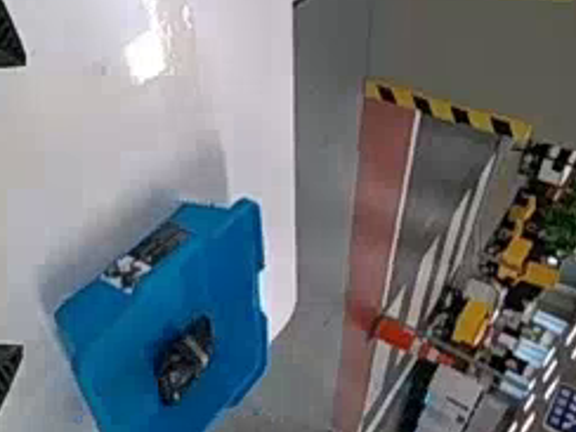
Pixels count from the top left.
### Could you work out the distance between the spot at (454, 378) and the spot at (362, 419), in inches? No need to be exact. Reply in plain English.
Between the spot at (454, 378) and the spot at (362, 419), the distance is 86 in.

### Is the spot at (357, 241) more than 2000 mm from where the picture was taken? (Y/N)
Y.

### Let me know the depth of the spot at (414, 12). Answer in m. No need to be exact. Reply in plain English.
The distance from the camera to the spot at (414, 12) is 2.40 m.

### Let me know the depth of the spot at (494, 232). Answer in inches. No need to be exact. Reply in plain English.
The spot at (494, 232) is at a depth of 382 in.

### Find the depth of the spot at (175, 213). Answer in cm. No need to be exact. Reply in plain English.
Measured from the camera, the spot at (175, 213) is 51 cm away.

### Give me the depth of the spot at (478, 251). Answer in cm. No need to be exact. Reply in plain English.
The depth of the spot at (478, 251) is 893 cm.

